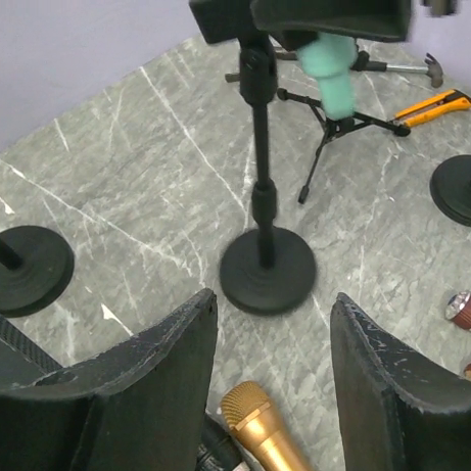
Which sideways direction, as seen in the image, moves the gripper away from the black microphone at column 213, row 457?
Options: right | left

right

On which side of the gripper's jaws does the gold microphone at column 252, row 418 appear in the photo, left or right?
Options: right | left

left

